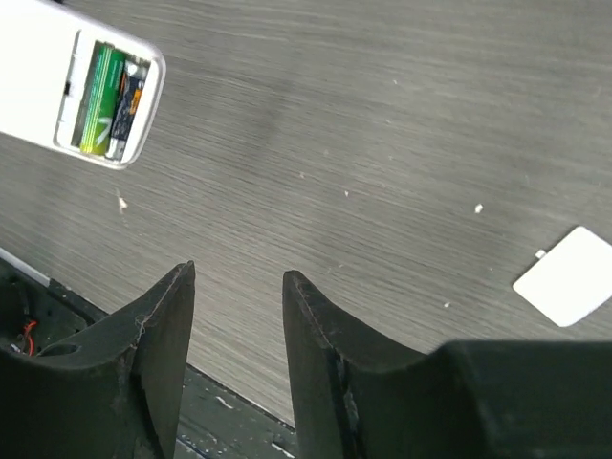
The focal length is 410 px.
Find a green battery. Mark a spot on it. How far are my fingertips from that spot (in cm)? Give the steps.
Where the fingertips would meet: at (236, 277), depth: about 14.9 cm
Green battery: at (103, 91), depth: about 16.6 cm
Ahead = object depth - fingertip depth = 16.6 - 14.9 = 1.7 cm
Right of the fingertips: about -5.4 cm
Down from the fingertips: about -7.3 cm
Straight-line distance = sqrt(ahead^2 + right^2 + down^2) = sqrt(1.7^2 + (-5.4)^2 + (-7.3)^2) = 9.2 cm
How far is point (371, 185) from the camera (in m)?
0.277
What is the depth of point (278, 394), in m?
0.307
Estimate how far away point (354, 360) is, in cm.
6.7
